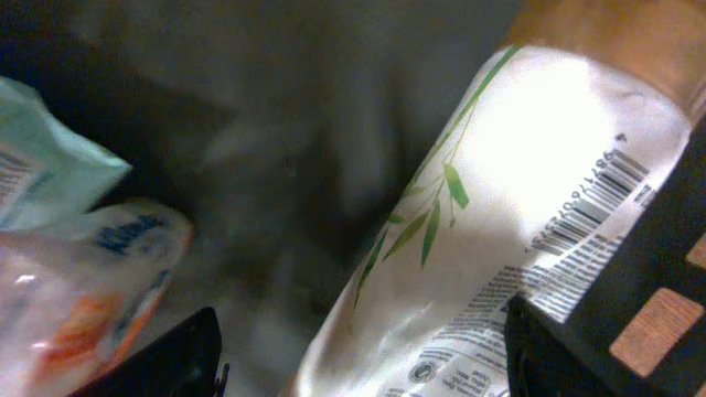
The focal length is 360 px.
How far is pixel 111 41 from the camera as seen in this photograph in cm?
10.4

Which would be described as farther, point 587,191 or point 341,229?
point 341,229

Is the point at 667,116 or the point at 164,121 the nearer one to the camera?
the point at 667,116

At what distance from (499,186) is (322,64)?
6.4 cm

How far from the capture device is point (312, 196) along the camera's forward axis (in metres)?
0.116

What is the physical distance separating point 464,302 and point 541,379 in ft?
0.070

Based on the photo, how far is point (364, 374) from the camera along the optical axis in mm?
86

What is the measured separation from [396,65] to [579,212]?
65mm

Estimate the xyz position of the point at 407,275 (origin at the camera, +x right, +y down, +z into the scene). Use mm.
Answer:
(13, 18, 83)

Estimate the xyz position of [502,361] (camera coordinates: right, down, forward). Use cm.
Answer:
(3.5, 3.9, 8.5)

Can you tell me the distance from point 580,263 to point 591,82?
0.127 feet

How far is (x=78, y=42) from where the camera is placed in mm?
103

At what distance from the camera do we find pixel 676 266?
110 mm

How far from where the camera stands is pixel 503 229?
0.079 meters

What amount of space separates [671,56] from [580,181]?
28 millimetres

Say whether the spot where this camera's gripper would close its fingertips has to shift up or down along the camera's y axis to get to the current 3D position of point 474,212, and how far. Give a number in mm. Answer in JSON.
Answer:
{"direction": "up", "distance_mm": 31}

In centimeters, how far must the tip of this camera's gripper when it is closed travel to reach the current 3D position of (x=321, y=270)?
3.0

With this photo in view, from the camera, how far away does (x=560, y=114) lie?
0.234ft

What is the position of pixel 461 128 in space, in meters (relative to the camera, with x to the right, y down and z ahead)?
(0.024, -0.016, 0.079)

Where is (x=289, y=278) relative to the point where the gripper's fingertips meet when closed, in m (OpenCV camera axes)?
(-0.021, -0.007, 0.026)

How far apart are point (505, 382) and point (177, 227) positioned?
9.6 centimetres

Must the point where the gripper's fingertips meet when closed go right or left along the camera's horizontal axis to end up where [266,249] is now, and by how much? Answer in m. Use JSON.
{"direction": "left", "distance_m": 0.028}

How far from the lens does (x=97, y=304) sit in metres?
0.068

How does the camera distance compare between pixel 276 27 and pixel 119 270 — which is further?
pixel 276 27

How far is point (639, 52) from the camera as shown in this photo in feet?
0.221
